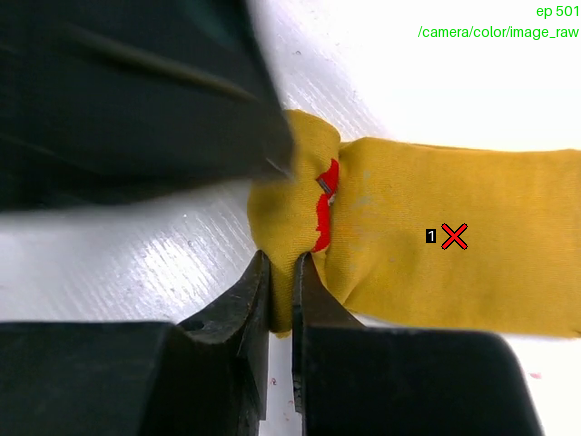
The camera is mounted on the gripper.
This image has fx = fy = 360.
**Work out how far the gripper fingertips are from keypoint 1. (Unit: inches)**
2.9

